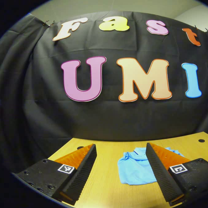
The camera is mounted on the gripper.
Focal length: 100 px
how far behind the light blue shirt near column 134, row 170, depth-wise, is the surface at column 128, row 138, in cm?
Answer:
30.1
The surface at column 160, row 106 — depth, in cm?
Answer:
53.3
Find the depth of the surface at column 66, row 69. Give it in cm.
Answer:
58.9
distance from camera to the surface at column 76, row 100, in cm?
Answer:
60.6
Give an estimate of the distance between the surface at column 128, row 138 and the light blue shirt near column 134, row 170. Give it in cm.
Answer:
31.2
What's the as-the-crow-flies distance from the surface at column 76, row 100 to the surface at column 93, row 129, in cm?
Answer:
24.0
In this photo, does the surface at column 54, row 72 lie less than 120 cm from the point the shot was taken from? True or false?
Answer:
True.
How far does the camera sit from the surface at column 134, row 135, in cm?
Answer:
61.1
